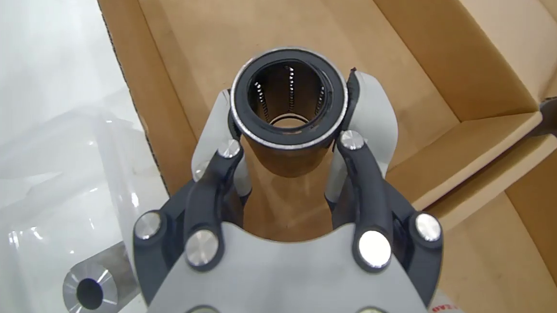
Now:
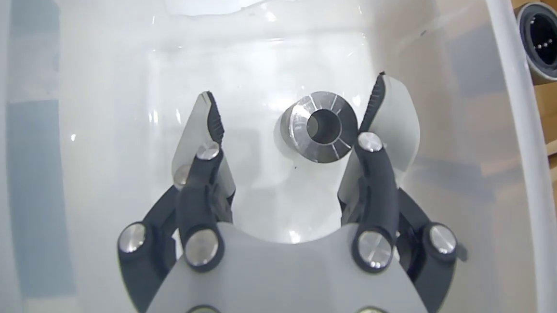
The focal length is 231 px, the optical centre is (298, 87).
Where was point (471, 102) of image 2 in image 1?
hidden
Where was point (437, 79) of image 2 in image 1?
hidden
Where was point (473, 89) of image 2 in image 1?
hidden
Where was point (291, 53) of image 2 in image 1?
[115, 191]
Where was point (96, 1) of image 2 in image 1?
out of view
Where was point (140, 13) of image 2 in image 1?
out of view
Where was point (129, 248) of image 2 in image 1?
on the gripper
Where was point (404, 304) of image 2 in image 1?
on the gripper
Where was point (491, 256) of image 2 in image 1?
out of view
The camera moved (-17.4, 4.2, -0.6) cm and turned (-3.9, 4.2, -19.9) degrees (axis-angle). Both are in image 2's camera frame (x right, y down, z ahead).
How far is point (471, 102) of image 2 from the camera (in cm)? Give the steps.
Same point in image 1: hidden, so can't triangulate
Estimated depth ≈ 10.6 cm
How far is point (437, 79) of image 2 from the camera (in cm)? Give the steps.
Same point in image 1: hidden, so can't triangulate
Estimated depth ≈ 12.5 cm
